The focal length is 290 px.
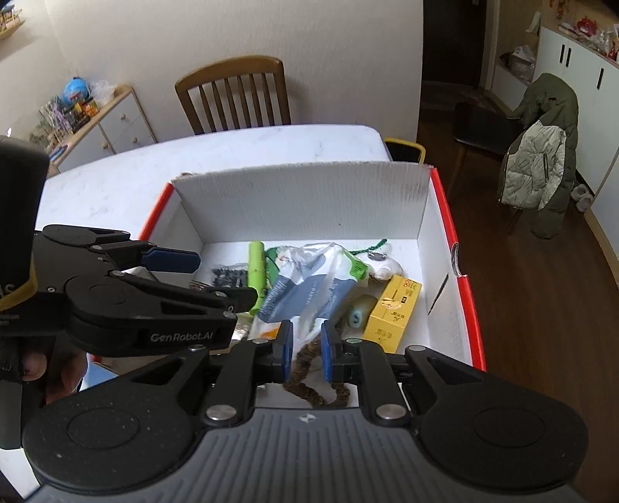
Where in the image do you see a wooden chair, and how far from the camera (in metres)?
(240, 67), 0.890 metres

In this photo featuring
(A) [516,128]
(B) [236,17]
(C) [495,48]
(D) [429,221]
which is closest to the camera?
(D) [429,221]

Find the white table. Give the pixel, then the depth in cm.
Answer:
(232,151), 50.0 cm

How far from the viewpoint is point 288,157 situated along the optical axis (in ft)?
1.51

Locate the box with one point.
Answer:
(445, 217)

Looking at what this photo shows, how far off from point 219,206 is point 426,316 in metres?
0.25

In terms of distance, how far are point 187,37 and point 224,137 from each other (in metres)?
0.79

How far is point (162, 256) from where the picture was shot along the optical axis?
194 mm

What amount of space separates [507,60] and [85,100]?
300.9 centimetres

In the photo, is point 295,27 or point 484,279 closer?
point 295,27

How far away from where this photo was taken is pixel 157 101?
1088 millimetres

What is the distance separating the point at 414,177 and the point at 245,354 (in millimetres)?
239

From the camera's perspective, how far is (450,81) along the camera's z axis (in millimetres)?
2180

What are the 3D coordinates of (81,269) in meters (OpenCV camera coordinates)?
(-0.112, 0.005, 0.112)

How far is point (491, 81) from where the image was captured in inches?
76.78

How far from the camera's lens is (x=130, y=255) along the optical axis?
0.17 meters

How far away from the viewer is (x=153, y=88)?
102.8cm

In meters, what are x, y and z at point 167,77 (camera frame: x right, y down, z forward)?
(-0.616, -0.802, 0.991)

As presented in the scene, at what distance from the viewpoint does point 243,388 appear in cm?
6.6

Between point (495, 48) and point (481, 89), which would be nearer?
point (495, 48)

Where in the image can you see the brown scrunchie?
[310,372]
